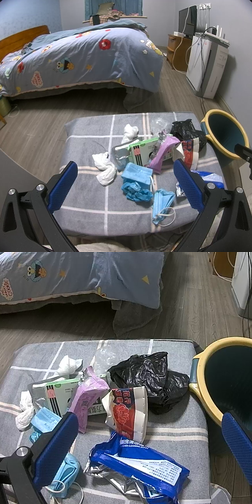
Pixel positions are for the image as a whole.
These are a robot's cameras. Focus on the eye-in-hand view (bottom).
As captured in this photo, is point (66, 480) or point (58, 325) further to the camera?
point (58, 325)

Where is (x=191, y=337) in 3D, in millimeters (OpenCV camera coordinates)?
(295, -184, 758)

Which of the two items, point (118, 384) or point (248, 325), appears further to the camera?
point (248, 325)

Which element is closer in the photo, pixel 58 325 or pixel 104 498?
pixel 104 498

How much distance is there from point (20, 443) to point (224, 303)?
1.190m

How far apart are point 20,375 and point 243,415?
0.676 m

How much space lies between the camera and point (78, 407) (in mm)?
303

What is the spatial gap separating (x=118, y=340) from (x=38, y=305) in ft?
2.553

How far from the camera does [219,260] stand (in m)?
1.075

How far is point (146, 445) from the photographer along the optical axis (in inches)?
11.37

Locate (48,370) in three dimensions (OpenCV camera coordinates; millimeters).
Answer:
(-200, -17, 431)

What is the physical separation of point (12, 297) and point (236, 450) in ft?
4.123

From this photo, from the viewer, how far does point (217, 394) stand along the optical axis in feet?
1.655

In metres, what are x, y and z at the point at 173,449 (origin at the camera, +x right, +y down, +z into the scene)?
(0.077, 0.122, 0.275)

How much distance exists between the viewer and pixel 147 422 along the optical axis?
0.313 metres

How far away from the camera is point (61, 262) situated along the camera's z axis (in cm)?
64.4

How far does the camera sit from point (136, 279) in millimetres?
592

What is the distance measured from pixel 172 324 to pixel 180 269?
2.882 ft

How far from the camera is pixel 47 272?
0.701 meters

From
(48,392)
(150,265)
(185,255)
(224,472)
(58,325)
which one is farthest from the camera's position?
(185,255)

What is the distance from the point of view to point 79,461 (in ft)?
0.948

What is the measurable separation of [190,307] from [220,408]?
0.652 meters

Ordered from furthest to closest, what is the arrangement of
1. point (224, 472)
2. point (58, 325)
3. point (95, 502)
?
point (58, 325), point (224, 472), point (95, 502)
